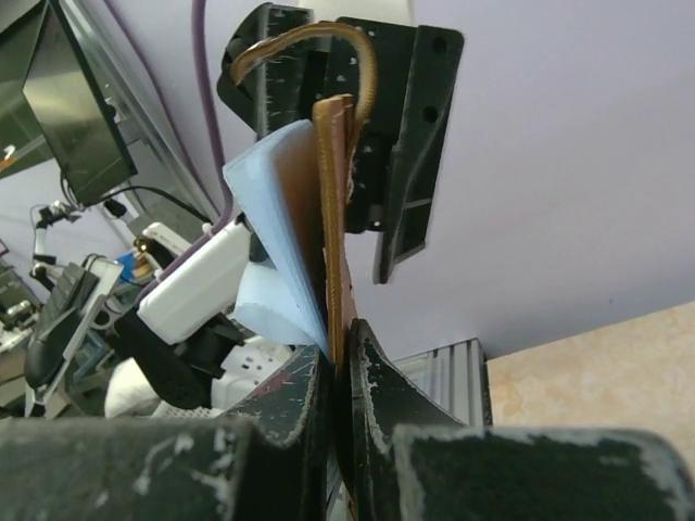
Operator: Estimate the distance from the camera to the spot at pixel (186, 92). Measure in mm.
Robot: 674
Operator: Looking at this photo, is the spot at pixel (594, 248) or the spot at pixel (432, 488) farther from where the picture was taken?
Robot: spot at pixel (594, 248)
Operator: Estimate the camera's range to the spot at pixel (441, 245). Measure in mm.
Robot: 713
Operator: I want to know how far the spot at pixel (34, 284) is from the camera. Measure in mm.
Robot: 3213
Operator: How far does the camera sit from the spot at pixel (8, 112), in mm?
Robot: 3776
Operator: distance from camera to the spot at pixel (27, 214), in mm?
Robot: 3270
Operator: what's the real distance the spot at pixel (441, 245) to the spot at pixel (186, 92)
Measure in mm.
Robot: 434
